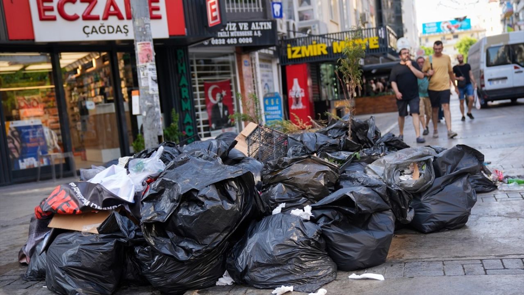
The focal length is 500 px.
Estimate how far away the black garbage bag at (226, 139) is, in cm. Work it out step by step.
Edge pixels: (219, 134), (234, 142)
True size ≈ 21.1 cm
Size in the image = √((234 - 219)² + (142 - 134)²) = 17 px
Distance = focal length · true size / size in the image = 500 · 21.1 / 17 = 620.6 cm
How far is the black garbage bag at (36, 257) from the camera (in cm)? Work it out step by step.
Edge pixels: (47, 233), (44, 280)
True size ≈ 39.9 cm
Size in the image = √((47 - 44)² + (280 - 233)²) = 47 px
Distance = focal length · true size / size in the image = 500 · 39.9 / 47 = 424.5 cm
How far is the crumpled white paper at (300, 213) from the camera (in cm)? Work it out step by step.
Edge pixels: (290, 213), (311, 207)
True size ≈ 16.9 cm
Size in the image = √((311 - 290)² + (213 - 207)²) = 22 px
Distance = focal length · true size / size in the image = 500 · 16.9 / 22 = 384.1 cm
